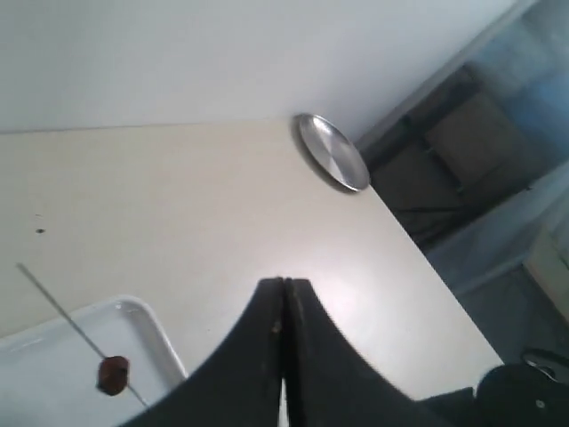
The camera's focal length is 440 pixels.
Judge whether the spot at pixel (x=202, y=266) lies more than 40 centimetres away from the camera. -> Yes.
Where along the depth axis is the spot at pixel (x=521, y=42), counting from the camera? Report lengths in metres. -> 2.971
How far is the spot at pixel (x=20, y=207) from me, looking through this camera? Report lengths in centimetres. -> 40.3
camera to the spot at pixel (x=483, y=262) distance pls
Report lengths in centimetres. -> 213.6
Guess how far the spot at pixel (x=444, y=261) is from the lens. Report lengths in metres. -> 2.283
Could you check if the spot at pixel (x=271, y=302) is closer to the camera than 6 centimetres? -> No.
